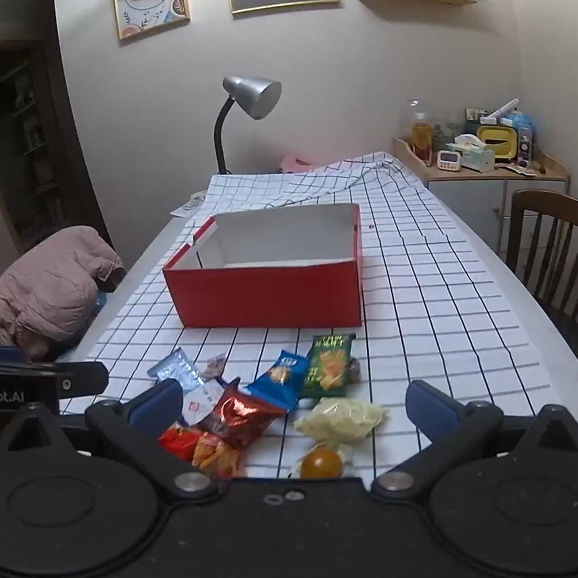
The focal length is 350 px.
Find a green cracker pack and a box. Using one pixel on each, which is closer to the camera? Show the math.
Green cracker pack: at (329, 355), depth ~ 38.5 cm
Box: at (280, 248), depth ~ 65.6 cm
Depths: 38.5 < 65.6
Closer to the camera: green cracker pack
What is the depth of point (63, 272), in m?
0.99
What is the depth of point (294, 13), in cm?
90.7
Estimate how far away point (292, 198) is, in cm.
95.7
